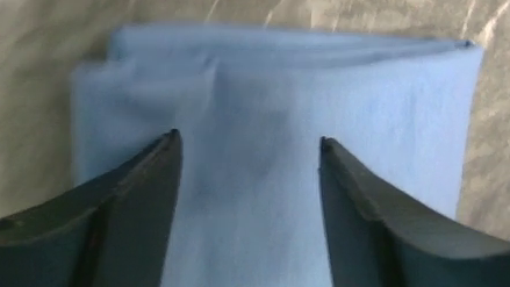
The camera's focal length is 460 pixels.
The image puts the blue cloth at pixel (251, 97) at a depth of 17 cm.
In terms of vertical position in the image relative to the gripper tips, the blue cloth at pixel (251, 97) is further up.
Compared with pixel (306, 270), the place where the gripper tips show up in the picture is higher.
